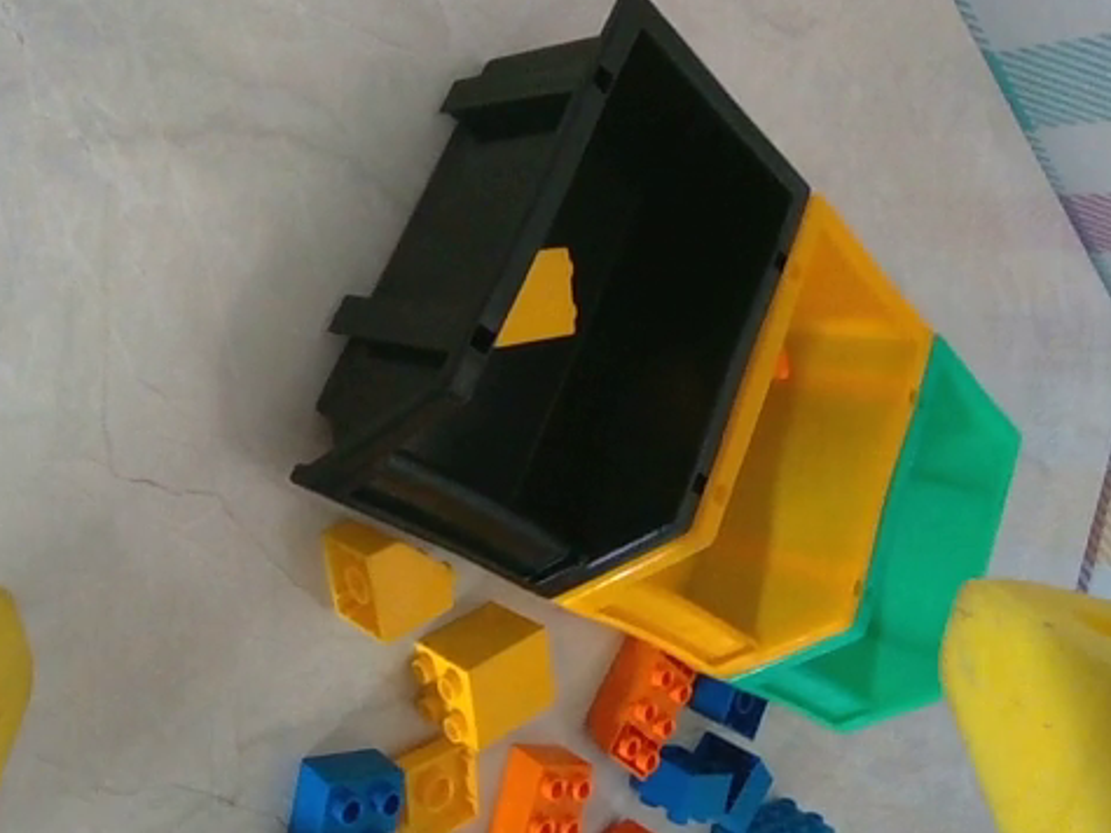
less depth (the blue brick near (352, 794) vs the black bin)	The blue brick
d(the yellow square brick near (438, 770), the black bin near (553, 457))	12.3 cm
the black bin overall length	18.5 cm
